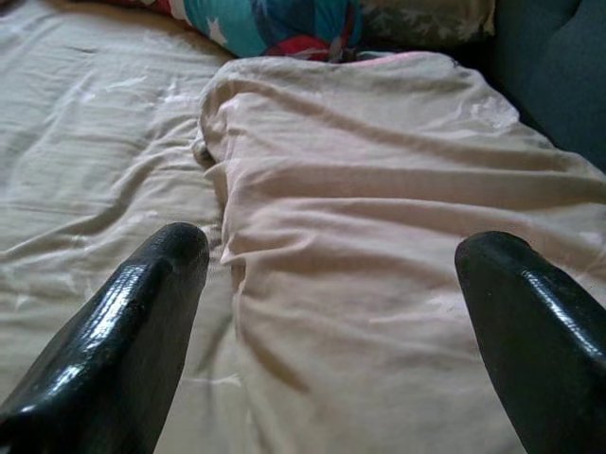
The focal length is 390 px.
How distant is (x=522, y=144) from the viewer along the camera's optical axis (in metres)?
0.387

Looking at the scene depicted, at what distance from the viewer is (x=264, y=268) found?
27.2 centimetres

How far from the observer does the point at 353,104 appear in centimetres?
46.3

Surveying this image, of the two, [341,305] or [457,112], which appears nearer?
[341,305]

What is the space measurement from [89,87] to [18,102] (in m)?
0.102

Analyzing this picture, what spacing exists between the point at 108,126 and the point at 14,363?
36.8cm

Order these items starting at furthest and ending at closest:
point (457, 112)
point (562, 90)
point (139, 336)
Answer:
point (562, 90) → point (457, 112) → point (139, 336)

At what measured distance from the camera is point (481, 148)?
37.8cm

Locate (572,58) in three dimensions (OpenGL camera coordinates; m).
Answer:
(0.408, 0.265, -0.589)

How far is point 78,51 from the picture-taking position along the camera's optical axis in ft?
2.298

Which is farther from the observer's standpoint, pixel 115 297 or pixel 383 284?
pixel 383 284

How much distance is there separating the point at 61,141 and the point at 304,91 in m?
0.340

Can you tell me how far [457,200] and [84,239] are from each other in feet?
1.230

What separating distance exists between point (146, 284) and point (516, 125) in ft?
1.489

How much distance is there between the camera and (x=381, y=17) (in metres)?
0.779

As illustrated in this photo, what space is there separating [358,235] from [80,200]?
0.342 meters

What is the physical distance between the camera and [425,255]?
0.283 meters

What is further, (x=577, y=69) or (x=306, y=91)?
(x=577, y=69)

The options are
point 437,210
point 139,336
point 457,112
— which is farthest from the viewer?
point 457,112

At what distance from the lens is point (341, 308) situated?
248mm

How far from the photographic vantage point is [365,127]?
16.15 inches

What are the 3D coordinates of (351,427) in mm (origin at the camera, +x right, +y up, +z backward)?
(22, -103, -196)

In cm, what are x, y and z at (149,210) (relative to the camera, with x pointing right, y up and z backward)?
(-18.8, 2.1, -44.7)
